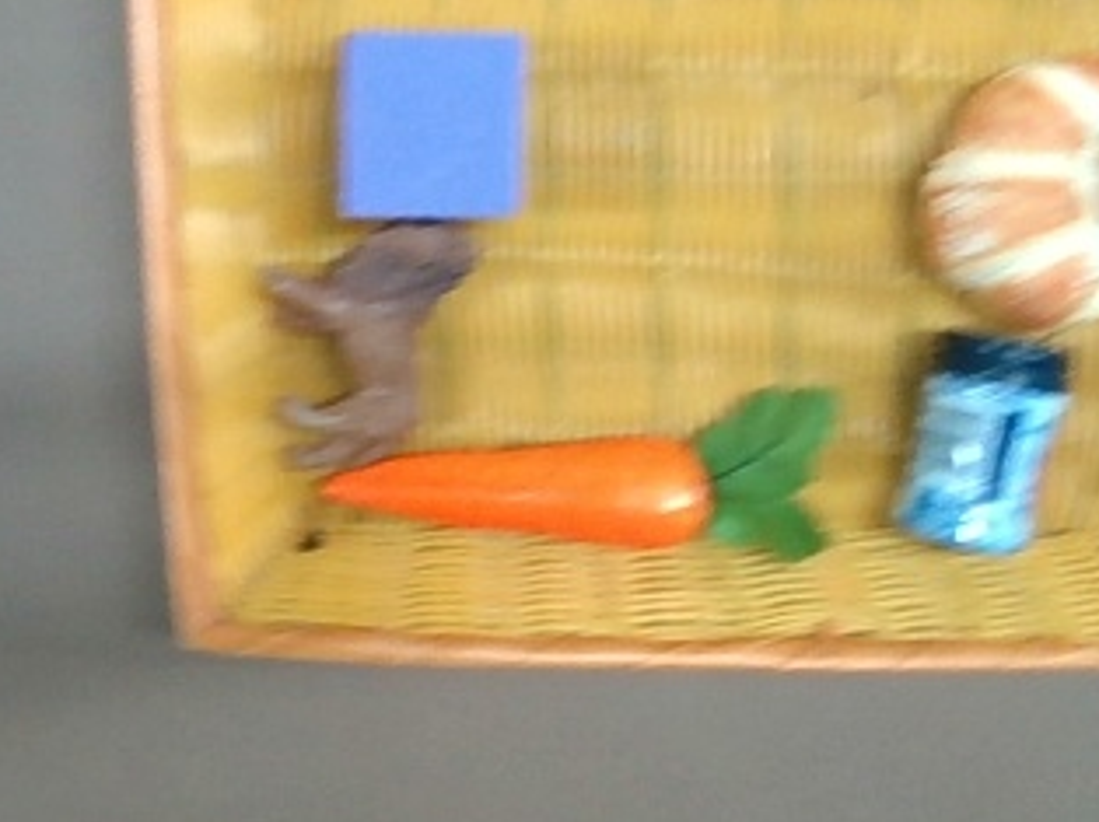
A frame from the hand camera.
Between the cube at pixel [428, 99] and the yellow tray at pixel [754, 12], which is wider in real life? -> the yellow tray
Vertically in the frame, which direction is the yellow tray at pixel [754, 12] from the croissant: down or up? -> up
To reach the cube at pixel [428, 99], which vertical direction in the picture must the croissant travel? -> up
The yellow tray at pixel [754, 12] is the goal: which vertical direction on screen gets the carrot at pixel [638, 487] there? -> up
